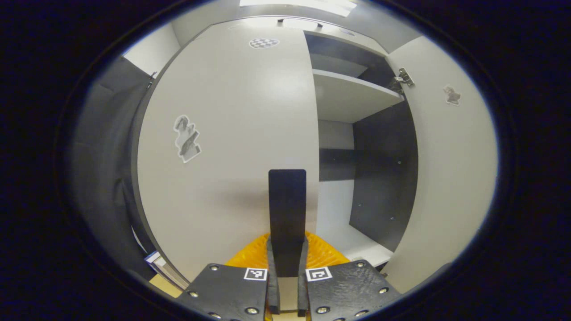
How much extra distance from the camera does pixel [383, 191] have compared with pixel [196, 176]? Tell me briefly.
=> Roughly 18.5 cm.
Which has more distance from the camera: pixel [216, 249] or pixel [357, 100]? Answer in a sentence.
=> I'd go with pixel [357, 100].
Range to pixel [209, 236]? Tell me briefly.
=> Approximately 13.7 cm.
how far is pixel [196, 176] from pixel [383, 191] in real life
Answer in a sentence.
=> It comes to 42.9 cm.
